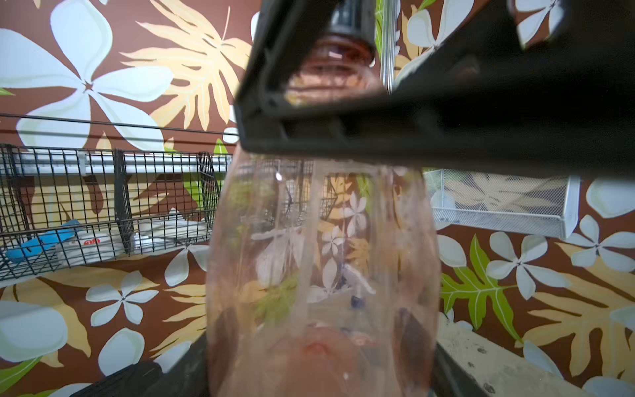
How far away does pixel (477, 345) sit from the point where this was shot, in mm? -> That's 509 millimeters.
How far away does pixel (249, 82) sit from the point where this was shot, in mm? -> That's 47 millimeters.
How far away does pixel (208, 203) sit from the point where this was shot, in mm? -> That's 461 millimeters.
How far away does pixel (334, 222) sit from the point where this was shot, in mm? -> That's 66 millimeters.
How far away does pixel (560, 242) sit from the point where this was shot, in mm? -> That's 462 millimeters.
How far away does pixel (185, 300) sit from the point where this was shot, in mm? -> That's 463 millimeters.
